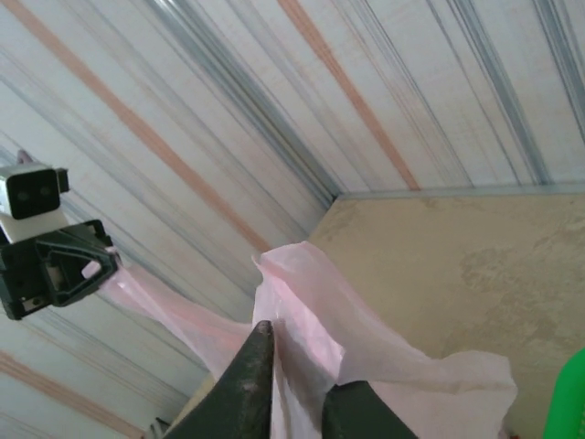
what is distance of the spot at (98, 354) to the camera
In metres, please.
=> 0.780 metres
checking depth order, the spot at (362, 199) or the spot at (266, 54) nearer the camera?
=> the spot at (266, 54)
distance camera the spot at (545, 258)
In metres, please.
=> 0.491 metres
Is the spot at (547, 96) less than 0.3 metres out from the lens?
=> nope
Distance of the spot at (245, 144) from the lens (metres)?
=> 0.943 metres
